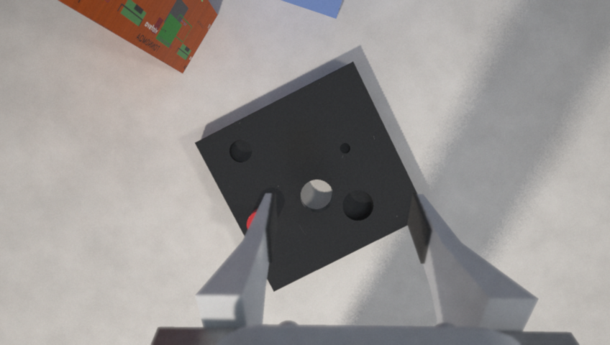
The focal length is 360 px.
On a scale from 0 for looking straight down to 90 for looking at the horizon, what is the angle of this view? 5 degrees
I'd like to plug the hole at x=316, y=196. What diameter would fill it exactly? 32 millimeters
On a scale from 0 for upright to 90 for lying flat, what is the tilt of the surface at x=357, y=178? 90 degrees
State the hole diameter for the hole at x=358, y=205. 30 millimeters
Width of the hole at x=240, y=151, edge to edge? 21 millimeters
